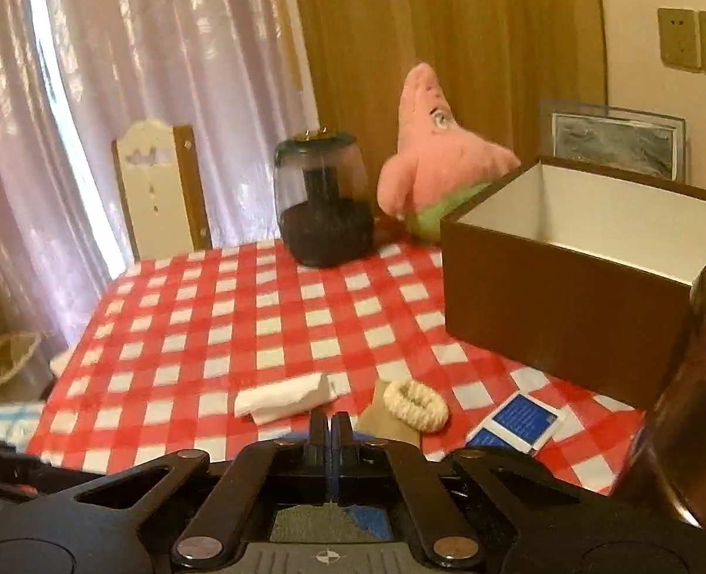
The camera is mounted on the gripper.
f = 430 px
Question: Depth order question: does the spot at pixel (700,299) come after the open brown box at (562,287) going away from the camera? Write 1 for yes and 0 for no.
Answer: 0

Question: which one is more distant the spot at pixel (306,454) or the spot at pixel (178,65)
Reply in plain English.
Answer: Probably the spot at pixel (178,65).

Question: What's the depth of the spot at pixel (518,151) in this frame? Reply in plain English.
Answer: Roughly 65.6cm from the viewpoint.

